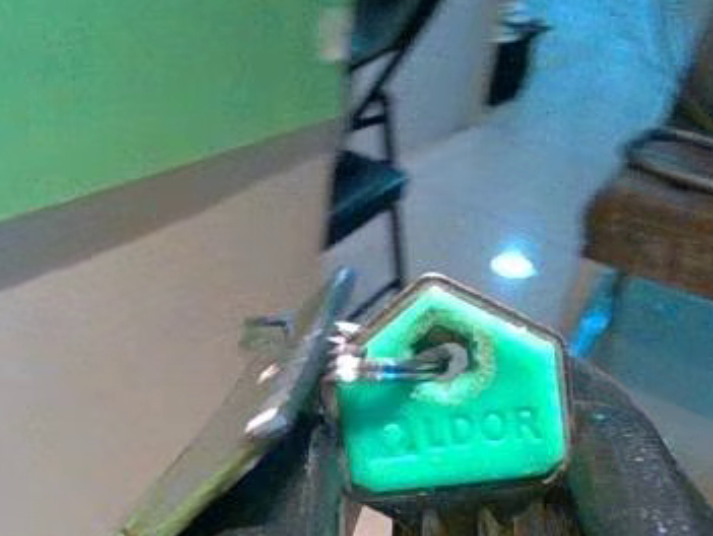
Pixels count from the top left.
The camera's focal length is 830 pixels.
- From the camera, how far is pixel (x=504, y=333)? (Unit: centimeters) Leave out the unit.
= 7.9
- i need the depth for pixel (x=88, y=147)
(Unit: centimeters) Leave out the unit.
= 56.7
- Check: pixel (x=535, y=467) nearer than 5.5 cm to camera? Return a boolean.
= false
